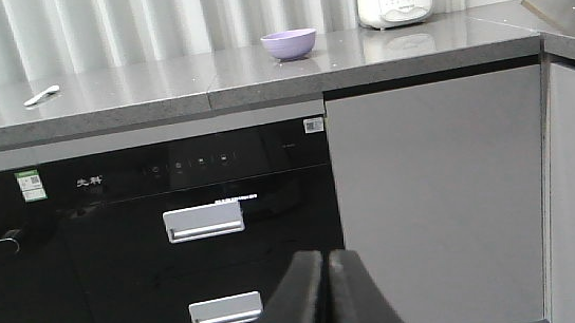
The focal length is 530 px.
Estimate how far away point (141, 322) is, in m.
1.24
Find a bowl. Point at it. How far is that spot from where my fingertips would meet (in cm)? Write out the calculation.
Where the fingertips would meet: at (327, 293), depth ≈ 12.0 cm
Bowl: at (285, 45), depth ≈ 121.5 cm
Forward = object depth - fingertip depth = 121.5 - 12.0 = 109.5 cm
Right of the fingertips ≈ -9.4 cm
Down from the fingertips ≈ -29.5 cm
Total distance = √(forward² + right² + down²) = √(109.5² + (-9.4)² + (-29.5)²) = 113.8 cm
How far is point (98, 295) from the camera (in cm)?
120.4
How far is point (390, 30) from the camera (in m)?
1.50
